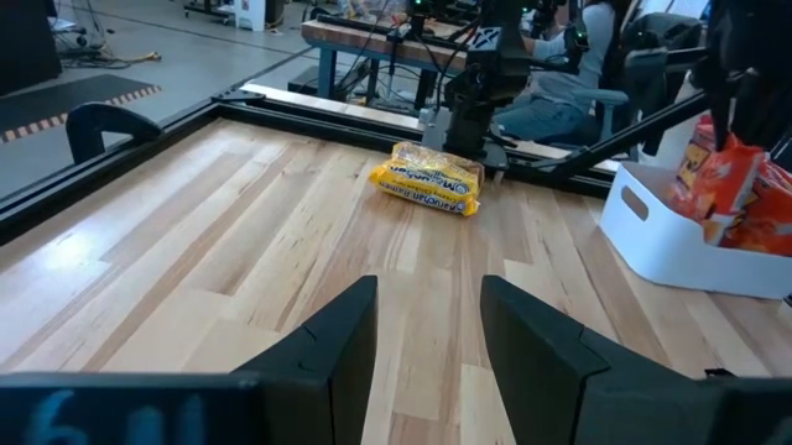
Along the gripper's pointing direction, the yellow Maruchan noodle packet located at 430,177 lies ahead of the fingertips by 0.356 m.
The lateral correction needed for the orange Maruchan noodle packet located at 710,189 is to the right.
Along the tool axis, the orange Maruchan noodle packet located at 710,189 sits beyond the tool tip by 0.286 m.
